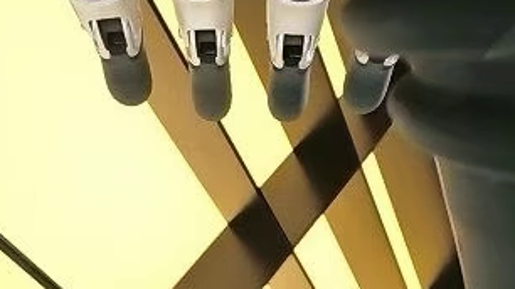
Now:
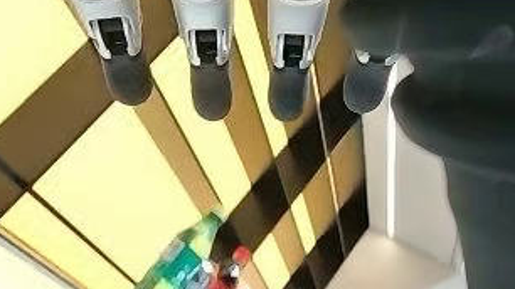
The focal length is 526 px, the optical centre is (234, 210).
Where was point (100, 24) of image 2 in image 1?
on the gripper
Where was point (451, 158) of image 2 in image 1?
on the gripper
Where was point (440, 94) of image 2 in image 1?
on the gripper
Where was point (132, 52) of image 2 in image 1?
on the gripper
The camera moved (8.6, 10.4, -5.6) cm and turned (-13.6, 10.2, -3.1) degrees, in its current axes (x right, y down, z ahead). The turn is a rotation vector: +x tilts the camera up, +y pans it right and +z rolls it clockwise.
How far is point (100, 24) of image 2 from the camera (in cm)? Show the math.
Same point in image 1: it moves with the camera, so can't triangulate
Depth ≈ 14.2 cm
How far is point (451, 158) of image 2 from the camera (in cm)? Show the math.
Same point in image 1: it moves with the camera, so can't triangulate
Depth ≈ 7.1 cm
